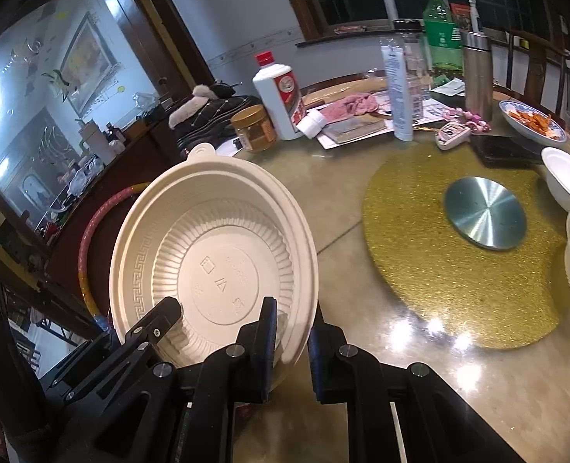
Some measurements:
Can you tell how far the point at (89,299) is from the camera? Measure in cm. About 74.0 cm.
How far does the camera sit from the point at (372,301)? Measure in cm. About 23.4 cm.
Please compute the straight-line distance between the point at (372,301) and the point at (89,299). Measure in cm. About 109.1 cm.
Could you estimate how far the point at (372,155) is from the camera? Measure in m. About 0.384 m.
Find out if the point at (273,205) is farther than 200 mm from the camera No.
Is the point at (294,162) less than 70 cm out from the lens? Yes.
